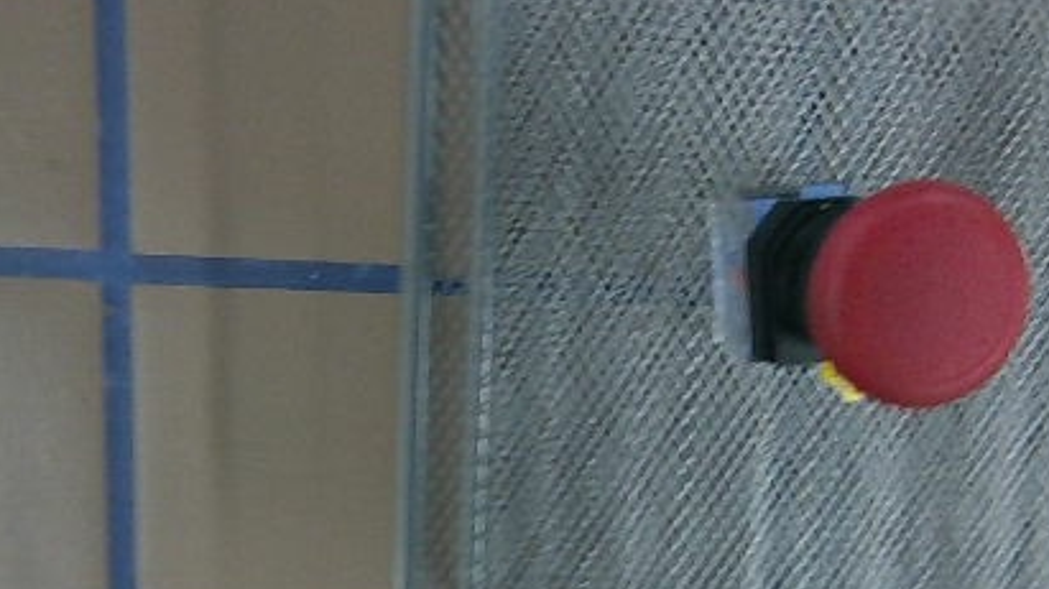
Query: Guess how far the red cap near <922, 284> is from the lens. Give it in inches. Number only.
Result: 8.0
Query: How far should the jaws open to grab the red cap near <922, 284> in inches? Number only.
Result: 1.5
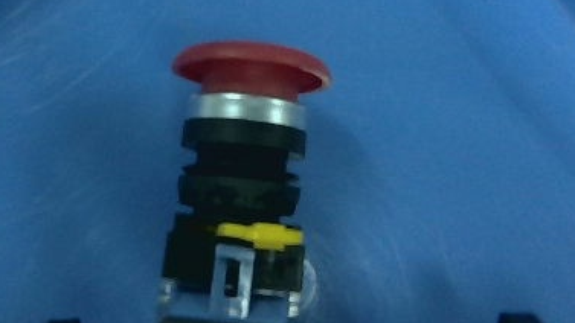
Query: Guess how far the red cap near <250, 67> is from the lens. Give it in inches. Number only.
Result: 6.3
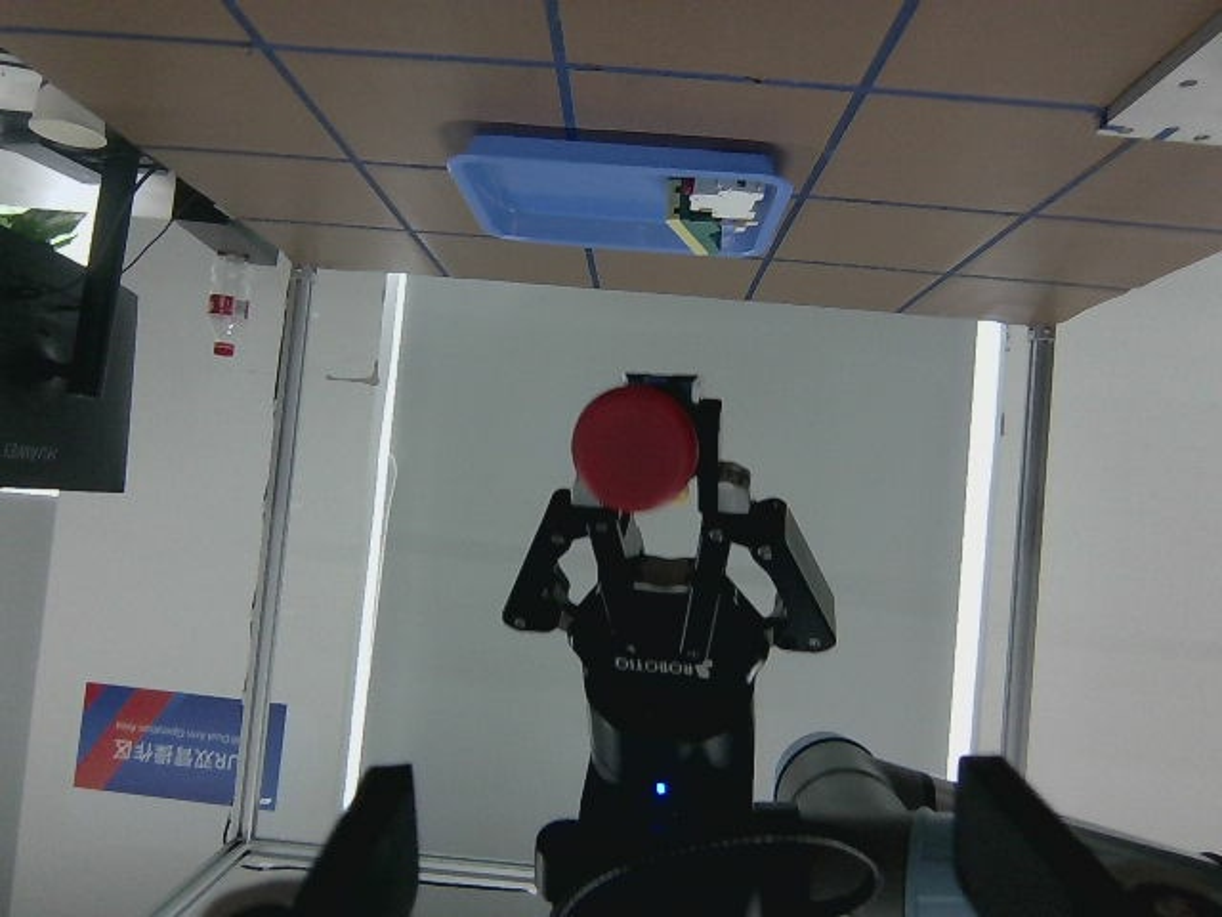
Query: Guess how far the red cap near <634, 434> is from the lens. Give it in inches. Number only.
Result: 14.0
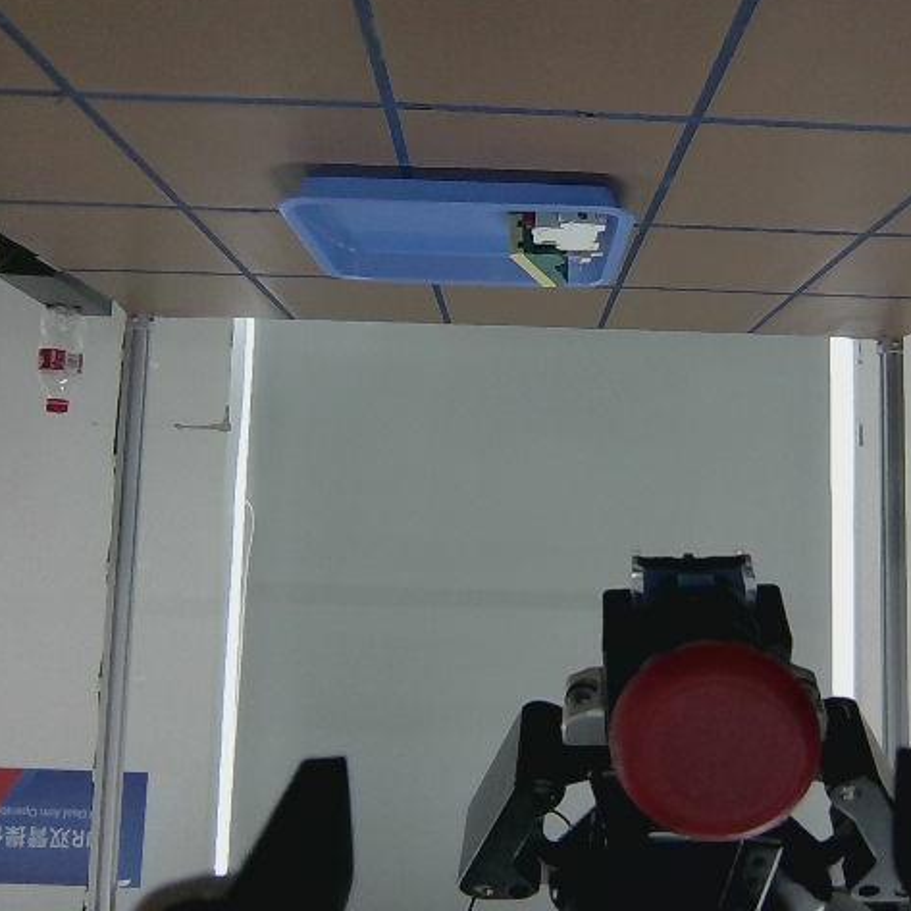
Query: Guess how far the red cap near <715, 728> is from the lens. Give it in inches. Number only.
Result: 7.3
